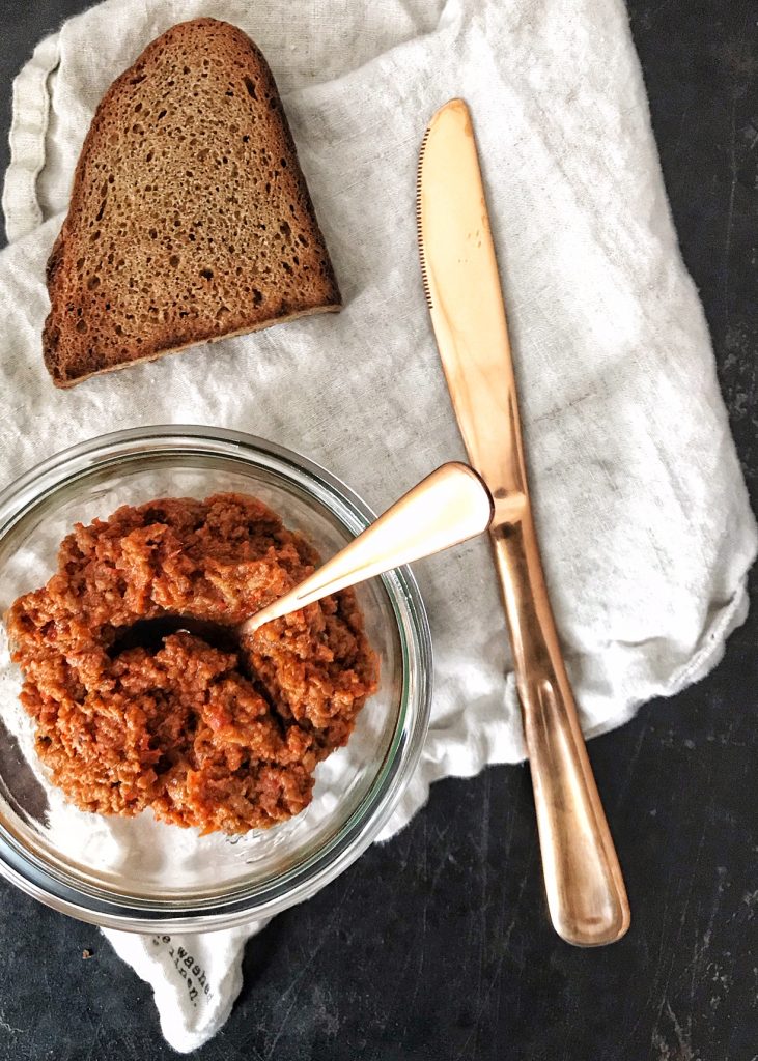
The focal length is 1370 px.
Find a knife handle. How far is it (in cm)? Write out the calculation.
Location: (558, 756)
Edge pixels: (509, 524), (595, 944)
Size in the image = √((595 - 509)² + (944 - 524)²) = 429 px
Real size ≈ 11.5 cm
Distance from the camera = focal length · real size / size in the image = 1370 · 11.5 / 429 = 36.7 cm
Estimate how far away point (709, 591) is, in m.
0.373
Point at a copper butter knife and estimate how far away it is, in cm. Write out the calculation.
Location: (513, 526)
Edge pixels: (437, 119), (595, 940)
Size in the image = √((595 - 437)² + (940 - 119)²) = 836 px
Real size ≈ 22.2 cm
Distance from the camera = focal length · real size / size in the image = 1370 · 22.2 / 836 = 36.4 cm
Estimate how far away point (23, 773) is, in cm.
33.7
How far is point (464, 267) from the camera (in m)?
0.362
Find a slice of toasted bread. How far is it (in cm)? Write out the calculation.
Location: (183, 212)
Edge pixels: (122, 365), (247, 37)
Size in the image = √((247 - 122)² + (365 - 37)²) = 351 px
Real size ≈ 9.2 cm
Distance from the camera = focal length · real size / size in the image = 1370 · 9.2 / 351 = 35.9 cm
